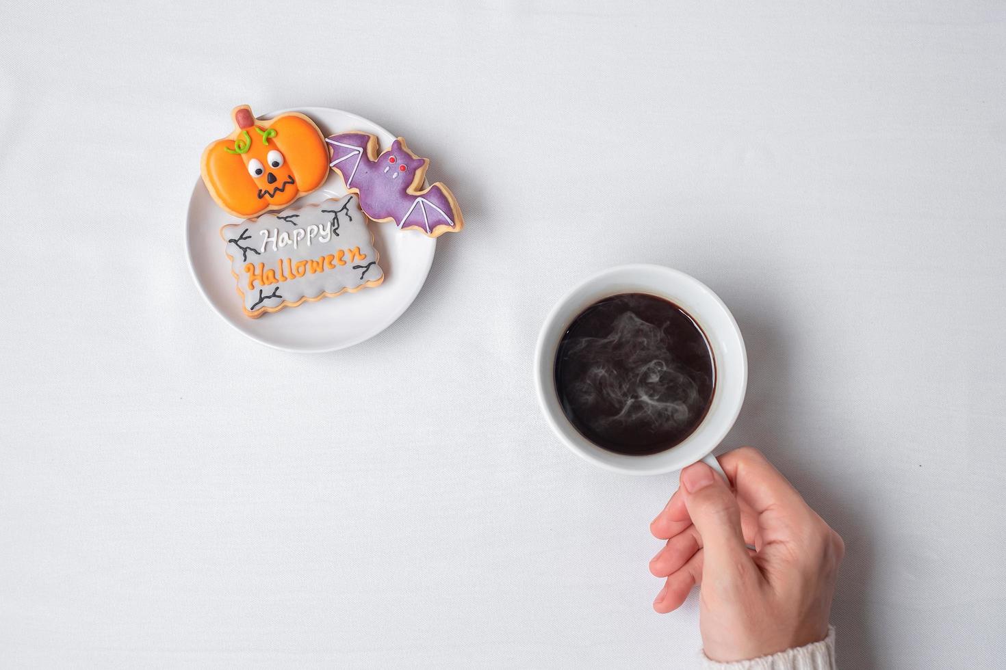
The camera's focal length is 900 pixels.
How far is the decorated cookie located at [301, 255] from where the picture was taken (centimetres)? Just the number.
53.6
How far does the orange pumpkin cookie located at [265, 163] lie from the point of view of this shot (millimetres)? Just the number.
535
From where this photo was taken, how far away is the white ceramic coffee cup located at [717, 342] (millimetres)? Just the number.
514
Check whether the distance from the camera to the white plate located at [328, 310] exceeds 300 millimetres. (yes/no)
Yes
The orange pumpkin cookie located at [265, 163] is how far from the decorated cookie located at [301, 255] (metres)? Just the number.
0.059
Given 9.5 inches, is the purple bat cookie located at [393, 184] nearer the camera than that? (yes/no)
No
